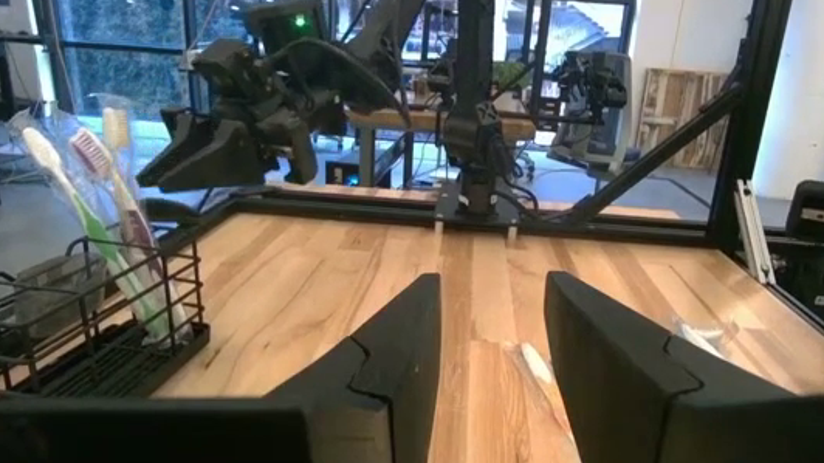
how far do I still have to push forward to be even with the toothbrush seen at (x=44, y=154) Roughly 22.7 centimeters ahead of the tips.
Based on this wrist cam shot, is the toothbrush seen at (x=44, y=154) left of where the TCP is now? yes
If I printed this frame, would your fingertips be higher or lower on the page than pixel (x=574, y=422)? In the frame, the fingertips appear higher than pixel (x=574, y=422).
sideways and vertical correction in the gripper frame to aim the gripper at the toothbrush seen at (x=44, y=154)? You'd move 28.6 centimeters left and 3.1 centimeters down.
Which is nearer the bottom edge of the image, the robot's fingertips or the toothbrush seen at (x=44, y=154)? The robot's fingertips are nearer the bottom of the image than the toothbrush seen at (x=44, y=154).
